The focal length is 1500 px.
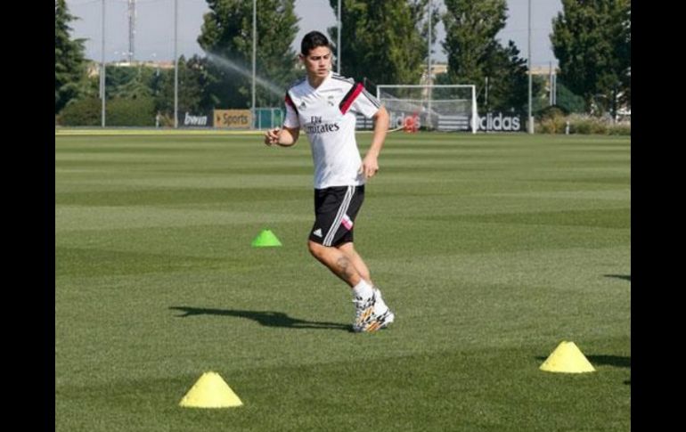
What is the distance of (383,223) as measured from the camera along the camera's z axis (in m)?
20.2

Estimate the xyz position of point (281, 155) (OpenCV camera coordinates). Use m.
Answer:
(-1.93, -1.91, 47.50)

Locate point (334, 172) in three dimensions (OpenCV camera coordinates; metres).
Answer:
(-0.06, -0.30, 10.22)

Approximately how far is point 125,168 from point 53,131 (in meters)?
35.2

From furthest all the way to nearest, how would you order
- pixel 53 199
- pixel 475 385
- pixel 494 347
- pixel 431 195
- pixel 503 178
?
pixel 503 178 → pixel 431 195 → pixel 494 347 → pixel 475 385 → pixel 53 199

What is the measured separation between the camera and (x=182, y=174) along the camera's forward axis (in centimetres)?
3509

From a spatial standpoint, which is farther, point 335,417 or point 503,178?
point 503,178

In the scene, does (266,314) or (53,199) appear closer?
(53,199)

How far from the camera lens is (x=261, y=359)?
859cm

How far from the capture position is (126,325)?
10.0 metres

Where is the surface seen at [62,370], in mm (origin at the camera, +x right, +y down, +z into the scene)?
(-1510, 831, 8109)

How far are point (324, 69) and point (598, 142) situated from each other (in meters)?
59.0

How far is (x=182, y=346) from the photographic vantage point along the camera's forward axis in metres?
9.07

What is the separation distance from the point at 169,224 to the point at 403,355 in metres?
11.3

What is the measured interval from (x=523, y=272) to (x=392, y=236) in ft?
14.4

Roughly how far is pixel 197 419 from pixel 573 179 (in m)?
27.0

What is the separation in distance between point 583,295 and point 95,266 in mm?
4852

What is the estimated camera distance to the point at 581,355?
8078 mm

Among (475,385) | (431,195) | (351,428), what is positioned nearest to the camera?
(351,428)

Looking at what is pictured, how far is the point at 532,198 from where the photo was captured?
26016 millimetres

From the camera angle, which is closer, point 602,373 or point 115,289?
point 602,373

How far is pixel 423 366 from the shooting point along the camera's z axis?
8.23m

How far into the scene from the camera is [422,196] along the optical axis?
26.4m
